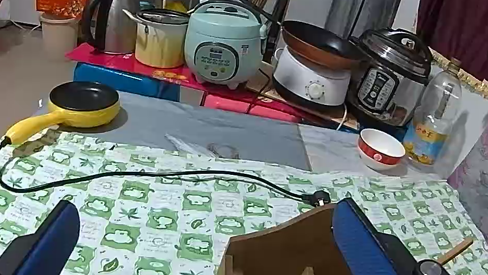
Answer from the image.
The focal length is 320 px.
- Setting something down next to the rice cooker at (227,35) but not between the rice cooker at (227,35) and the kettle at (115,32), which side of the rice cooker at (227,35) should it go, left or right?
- Right.
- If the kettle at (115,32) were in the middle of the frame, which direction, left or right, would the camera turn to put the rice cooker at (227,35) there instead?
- Right.
